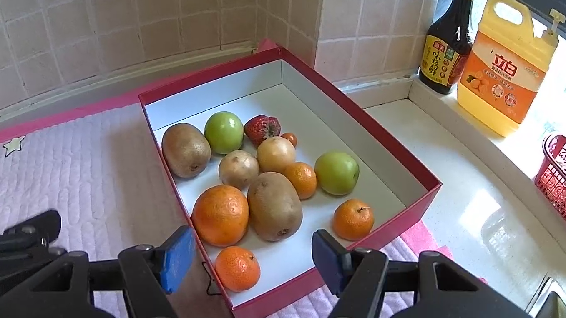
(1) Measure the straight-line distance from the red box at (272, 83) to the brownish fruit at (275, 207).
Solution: 25.8 centimetres
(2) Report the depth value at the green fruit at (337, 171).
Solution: 31.3 centimetres
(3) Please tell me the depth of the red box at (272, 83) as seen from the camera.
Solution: 48.0 centimetres
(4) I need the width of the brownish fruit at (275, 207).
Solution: 4.8 centimetres
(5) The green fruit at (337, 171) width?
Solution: 4.7 centimetres
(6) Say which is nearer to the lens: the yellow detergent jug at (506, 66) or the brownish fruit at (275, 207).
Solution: The brownish fruit
